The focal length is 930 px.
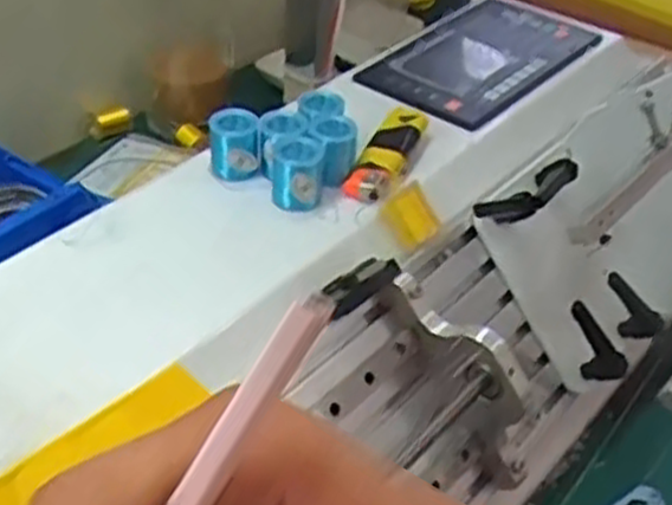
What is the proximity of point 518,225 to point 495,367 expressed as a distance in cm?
8.9

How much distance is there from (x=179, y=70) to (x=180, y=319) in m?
0.342

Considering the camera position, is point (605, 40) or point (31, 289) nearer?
point (31, 289)

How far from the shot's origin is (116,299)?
42.7 centimetres

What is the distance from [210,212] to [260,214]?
0.088ft

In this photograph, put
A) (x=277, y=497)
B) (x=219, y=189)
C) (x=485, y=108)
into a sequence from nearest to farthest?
(x=277, y=497) → (x=219, y=189) → (x=485, y=108)

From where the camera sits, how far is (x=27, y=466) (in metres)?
0.317

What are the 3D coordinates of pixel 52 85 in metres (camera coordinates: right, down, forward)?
(-0.229, -0.135, 0.748)

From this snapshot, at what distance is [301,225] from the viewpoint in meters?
0.471

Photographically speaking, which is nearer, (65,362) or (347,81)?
(65,362)

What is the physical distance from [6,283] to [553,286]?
0.280 metres

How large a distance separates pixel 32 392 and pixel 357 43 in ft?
1.612

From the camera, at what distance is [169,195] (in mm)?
483

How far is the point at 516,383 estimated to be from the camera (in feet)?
1.376

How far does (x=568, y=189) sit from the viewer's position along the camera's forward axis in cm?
48.0

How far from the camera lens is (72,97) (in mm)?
749

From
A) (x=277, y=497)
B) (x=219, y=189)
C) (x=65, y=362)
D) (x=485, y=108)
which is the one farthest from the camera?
(x=485, y=108)

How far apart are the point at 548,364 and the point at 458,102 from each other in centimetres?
16.0

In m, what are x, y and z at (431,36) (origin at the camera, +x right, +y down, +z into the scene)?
(0.058, -0.131, 0.566)

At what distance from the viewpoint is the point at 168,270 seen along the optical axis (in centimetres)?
44.8

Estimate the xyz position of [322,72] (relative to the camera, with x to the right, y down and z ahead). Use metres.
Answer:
(-0.009, -0.124, 0.645)

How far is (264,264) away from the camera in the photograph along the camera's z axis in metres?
0.454

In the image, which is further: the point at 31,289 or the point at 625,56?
the point at 625,56
